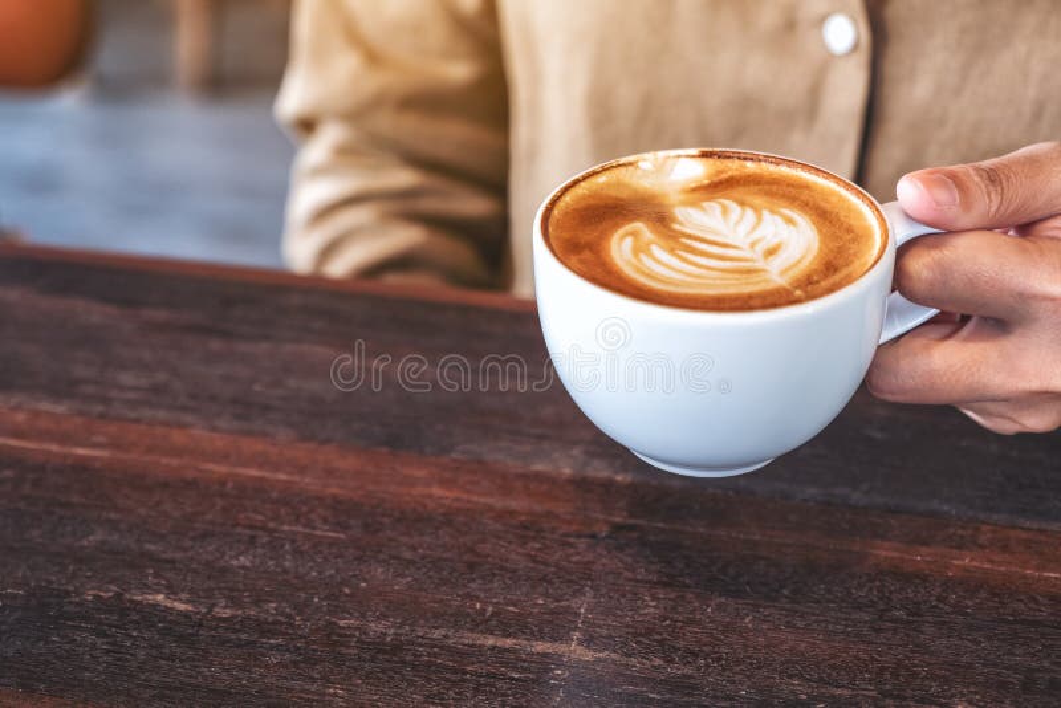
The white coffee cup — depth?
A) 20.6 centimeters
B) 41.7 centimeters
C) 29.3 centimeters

B

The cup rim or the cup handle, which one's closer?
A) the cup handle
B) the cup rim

B

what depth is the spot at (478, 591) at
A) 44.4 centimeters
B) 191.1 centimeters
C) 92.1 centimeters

A

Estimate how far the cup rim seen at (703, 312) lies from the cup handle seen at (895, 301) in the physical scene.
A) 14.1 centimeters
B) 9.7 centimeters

B

